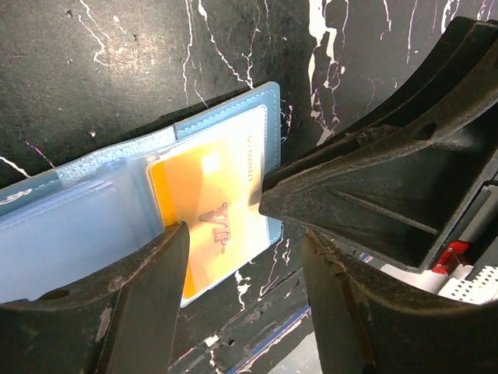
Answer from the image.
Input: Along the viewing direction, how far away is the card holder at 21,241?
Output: approximately 11.2 cm
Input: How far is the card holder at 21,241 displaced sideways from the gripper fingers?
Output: left: 7.4 cm
